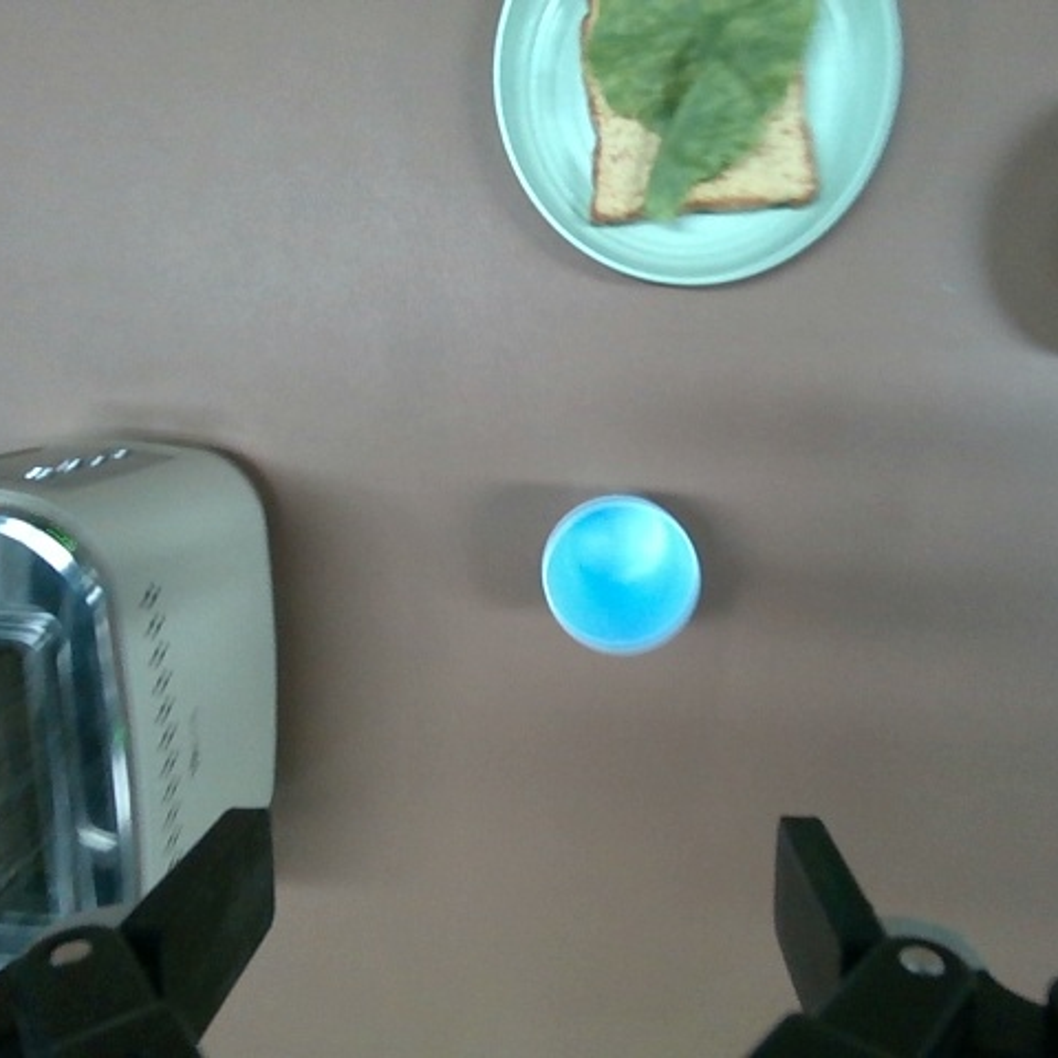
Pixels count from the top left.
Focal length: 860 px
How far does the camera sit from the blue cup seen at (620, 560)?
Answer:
about 49.6 cm
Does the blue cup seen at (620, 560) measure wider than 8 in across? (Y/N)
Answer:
N
